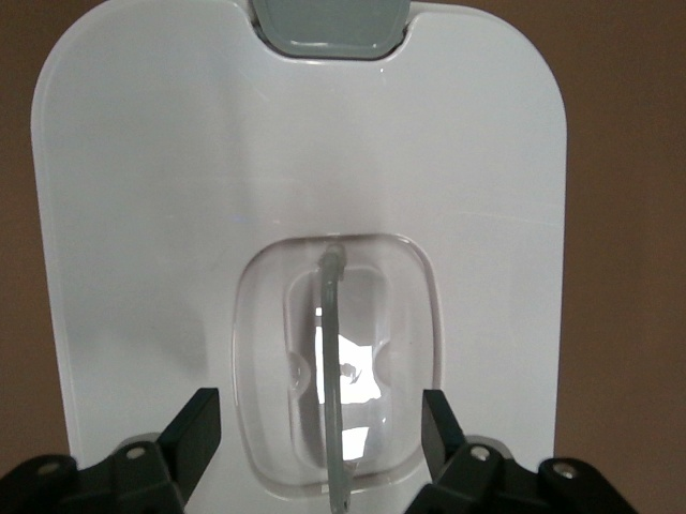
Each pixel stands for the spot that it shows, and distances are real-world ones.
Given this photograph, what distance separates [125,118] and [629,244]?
42.9 centimetres

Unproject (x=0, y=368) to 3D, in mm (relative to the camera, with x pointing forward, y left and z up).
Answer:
(294, 247, -77)

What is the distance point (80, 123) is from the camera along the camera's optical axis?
0.511ft

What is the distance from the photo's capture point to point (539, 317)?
0.690 feet

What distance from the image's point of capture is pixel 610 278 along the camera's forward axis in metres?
0.40

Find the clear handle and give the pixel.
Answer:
(333, 311)

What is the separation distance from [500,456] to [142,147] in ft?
0.53

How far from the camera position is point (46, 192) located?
0.16m

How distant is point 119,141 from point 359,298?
117 millimetres

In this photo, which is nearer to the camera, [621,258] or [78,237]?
[78,237]

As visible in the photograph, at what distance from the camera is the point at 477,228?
0.20 metres

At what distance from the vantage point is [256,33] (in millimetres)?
163

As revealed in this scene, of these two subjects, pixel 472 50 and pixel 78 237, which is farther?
pixel 472 50

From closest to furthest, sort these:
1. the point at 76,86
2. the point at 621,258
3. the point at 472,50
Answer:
the point at 76,86, the point at 472,50, the point at 621,258

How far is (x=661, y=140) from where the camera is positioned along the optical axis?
0.39m

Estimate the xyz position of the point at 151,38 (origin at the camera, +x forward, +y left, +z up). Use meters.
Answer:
(0.155, 0.074, 0.085)

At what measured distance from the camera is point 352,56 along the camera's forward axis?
0.556 ft

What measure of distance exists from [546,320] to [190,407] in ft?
0.56
